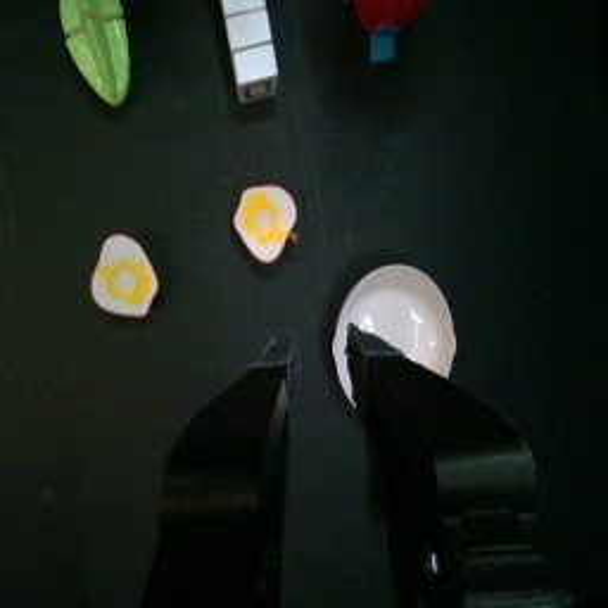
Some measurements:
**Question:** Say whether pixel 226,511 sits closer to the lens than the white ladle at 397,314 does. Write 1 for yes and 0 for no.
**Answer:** 1

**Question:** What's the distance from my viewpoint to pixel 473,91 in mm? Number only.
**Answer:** 381

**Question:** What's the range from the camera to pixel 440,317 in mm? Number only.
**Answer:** 377

